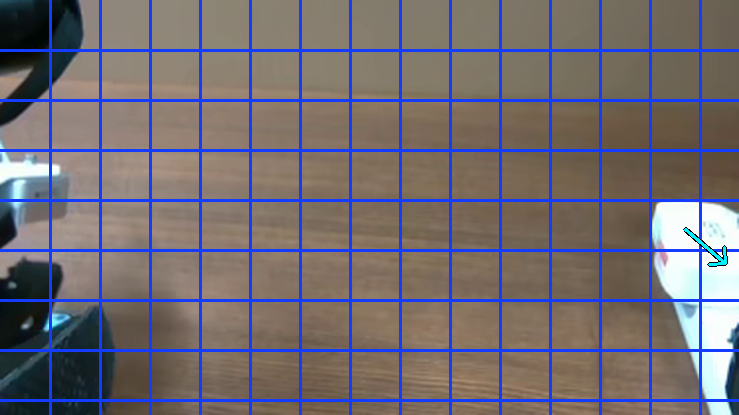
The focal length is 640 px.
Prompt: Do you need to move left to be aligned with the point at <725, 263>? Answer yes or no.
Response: no

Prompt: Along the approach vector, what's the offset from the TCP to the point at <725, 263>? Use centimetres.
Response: 19.3

